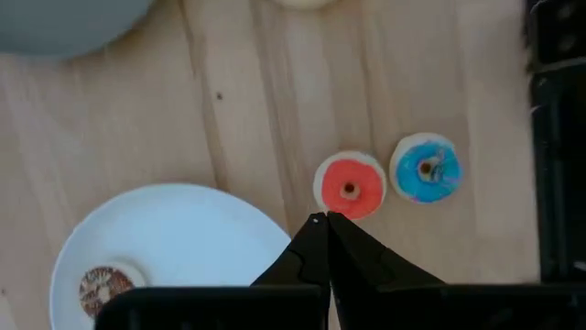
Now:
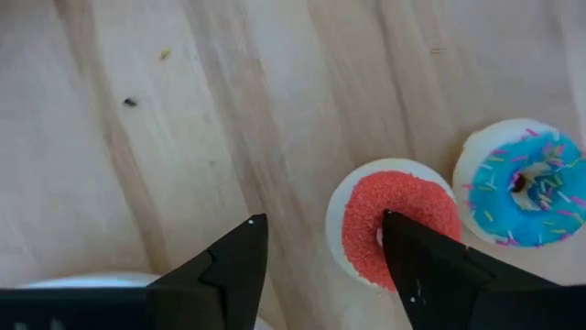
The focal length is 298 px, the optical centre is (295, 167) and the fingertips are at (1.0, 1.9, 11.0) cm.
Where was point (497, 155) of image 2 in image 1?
[412, 151]
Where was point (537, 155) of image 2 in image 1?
[432, 153]
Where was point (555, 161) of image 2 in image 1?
[441, 157]
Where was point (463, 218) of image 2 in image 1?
[393, 184]
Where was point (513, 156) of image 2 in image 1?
[419, 152]
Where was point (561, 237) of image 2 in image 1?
[440, 198]
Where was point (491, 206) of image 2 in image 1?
[406, 179]
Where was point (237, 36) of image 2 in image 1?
[283, 66]
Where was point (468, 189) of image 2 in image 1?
[395, 168]
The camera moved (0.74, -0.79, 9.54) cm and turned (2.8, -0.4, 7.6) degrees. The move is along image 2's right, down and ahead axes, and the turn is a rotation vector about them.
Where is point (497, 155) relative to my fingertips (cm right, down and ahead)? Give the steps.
Match in image 1: (412, 151)
Lens distortion: small
With the camera's turn undone = (412, 151) rotated by (-2.8, 0.4, -7.6) degrees = (412, 150)
Shift in x = 412 - 497 = -85 px
Pixels from centre = 412 - 295 = 117 px
Depth = (focal length * move right - pixels from centre * move ahead) / shift = (298 * 0.74 - 117 * 9.54) / (-85) = (220.52 - 1116.18) / (-85) = -895.66 / (-85) = 10.5 cm
Right of the camera = (x - centre x) * depth / focal length = (497 - 295) * 10.5 / 298 = 7.1 cm
Down from the camera = (y - centre y) * depth / focal length = (155 - 167) * 10.5 / 298 = -0.4 cm
Offset = (right, down, depth) - fingertips = (7.1, -0.4, 10.5) - (1.0, 1.9, 11.0) = (6.1, -2.3, -0.5) cm
Between the fingers? no
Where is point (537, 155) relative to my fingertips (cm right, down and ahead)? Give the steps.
Match in image 1: (432, 153)
Lens distortion: small
With the camera's turn undone = (432, 153) rotated by (-2.8, 0.4, -7.6) degrees = (432, 149)
Shift in x = 432 - 537 = -105 px
Pixels from centre = 432 - 295 = 137 px
Depth = (focal length * move right - pixels from centre * move ahead) / shift = (298 * 0.74 - 137 * 9.54) / (-105) = (220.52 - 1306.98) / (-105) = -1086.46 / (-105) = 10.3 cm
Right of the camera ≈ 8.5 cm
Down from the camera ≈ -0.4 cm
Offset = (right, down, depth) - fingertips = (8.5, -0.4, 10.3) - (1.0, 1.9, 11.0) = (7.5, -2.3, -0.7) cm
Between the fingers? no
